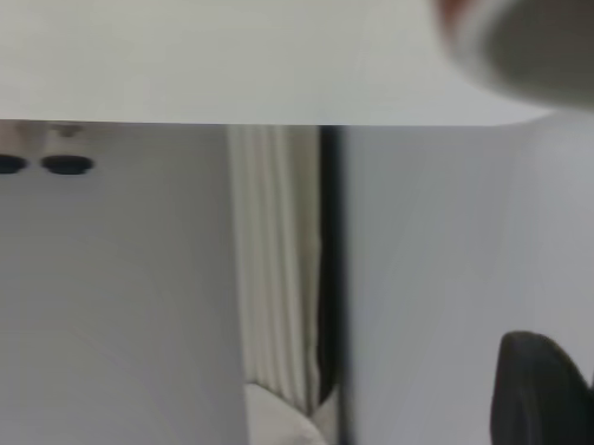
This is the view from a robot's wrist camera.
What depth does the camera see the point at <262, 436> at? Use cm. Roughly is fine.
Roughly 109 cm from the viewpoint.
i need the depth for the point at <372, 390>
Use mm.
The camera is 932 mm from the point at <372, 390>.
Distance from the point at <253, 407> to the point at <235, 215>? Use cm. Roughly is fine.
Around 29 cm.
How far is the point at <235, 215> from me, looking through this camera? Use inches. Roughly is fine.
The camera is 44 in from the point at <235, 215>.
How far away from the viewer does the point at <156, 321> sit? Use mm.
The point at <156, 321> sits about 1214 mm away.
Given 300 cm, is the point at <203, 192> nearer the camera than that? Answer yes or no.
yes
